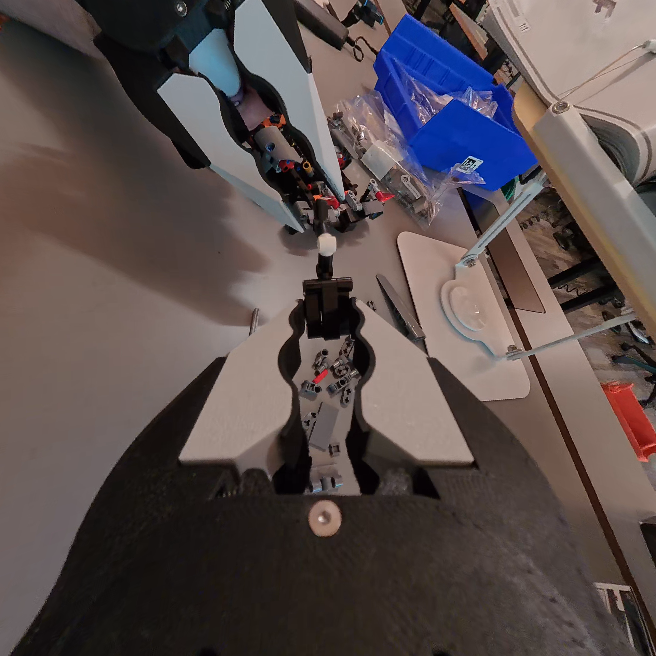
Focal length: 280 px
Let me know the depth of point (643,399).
Its depth is about 2.325 m.

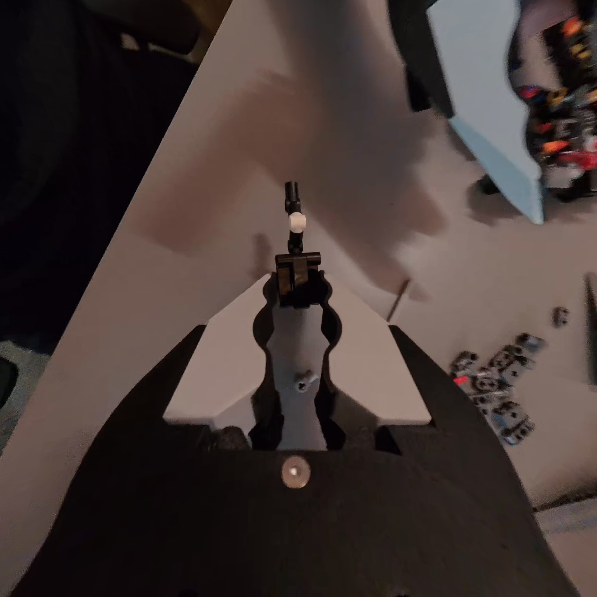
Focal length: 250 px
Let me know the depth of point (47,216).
Its depth is about 0.183 m.

